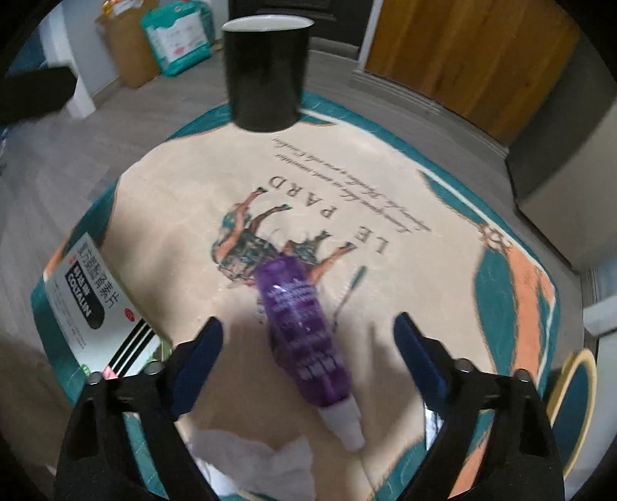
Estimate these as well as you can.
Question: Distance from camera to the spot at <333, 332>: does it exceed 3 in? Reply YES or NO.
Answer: YES

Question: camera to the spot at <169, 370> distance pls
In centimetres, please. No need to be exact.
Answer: roughly 7 cm

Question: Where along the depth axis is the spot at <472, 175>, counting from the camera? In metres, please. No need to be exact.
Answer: roughly 0.58 m

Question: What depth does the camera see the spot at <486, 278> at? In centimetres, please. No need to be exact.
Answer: roughly 18 cm

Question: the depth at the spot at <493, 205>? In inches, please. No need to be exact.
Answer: roughly 22 in

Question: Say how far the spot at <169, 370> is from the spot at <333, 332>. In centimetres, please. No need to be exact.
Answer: roughly 11 cm

